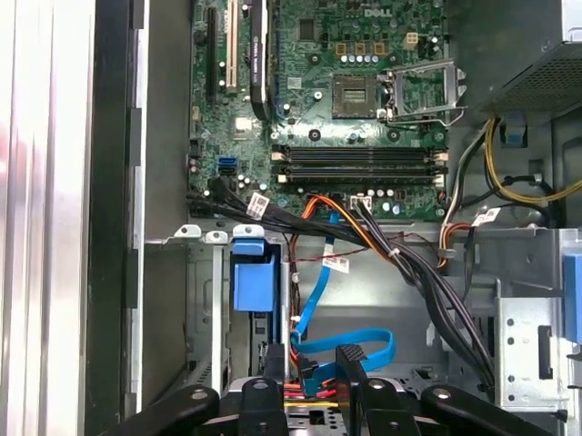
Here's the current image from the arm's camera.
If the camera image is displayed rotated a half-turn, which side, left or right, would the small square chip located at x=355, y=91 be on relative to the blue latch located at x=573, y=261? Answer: right
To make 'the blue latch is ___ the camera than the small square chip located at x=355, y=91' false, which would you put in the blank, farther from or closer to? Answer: farther from
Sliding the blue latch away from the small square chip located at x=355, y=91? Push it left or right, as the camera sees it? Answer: right
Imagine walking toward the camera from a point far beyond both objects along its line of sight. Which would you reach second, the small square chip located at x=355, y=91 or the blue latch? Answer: the blue latch
